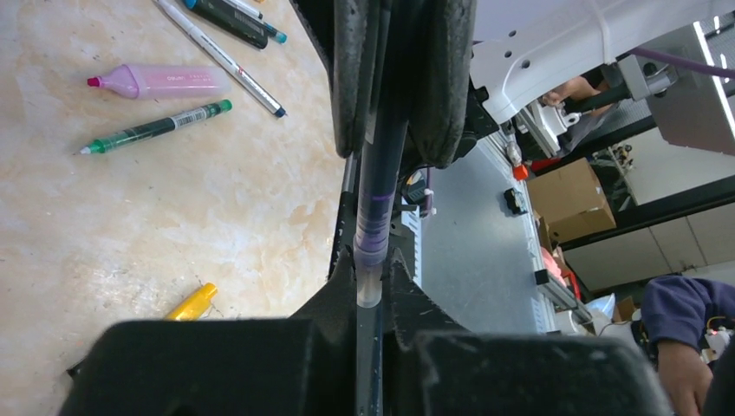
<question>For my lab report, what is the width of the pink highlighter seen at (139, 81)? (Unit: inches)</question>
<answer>It measures about 0.9 inches.</answer>
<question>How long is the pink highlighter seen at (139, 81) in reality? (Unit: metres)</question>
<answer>0.103 metres end to end.</answer>
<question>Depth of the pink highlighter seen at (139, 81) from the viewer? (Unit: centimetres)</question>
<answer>Depth: 24.5 centimetres.</answer>
